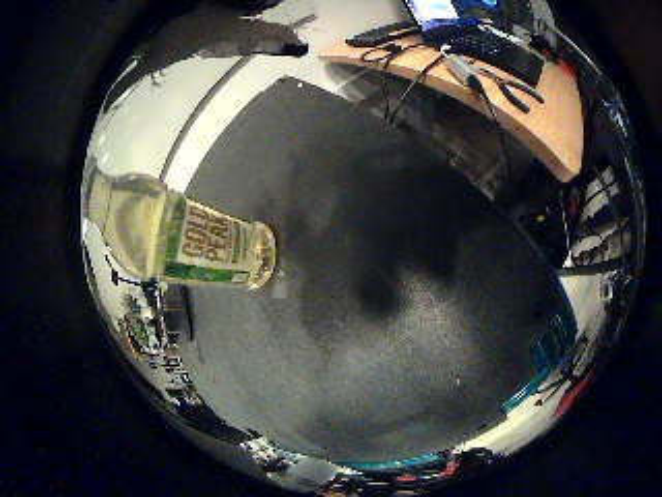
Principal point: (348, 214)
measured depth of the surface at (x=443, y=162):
4.7 in
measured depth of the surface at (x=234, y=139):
12.2 in
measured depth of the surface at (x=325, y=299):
4.5 in
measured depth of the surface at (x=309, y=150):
7.0 in
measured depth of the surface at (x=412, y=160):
5.1 in
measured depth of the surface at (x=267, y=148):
8.6 in
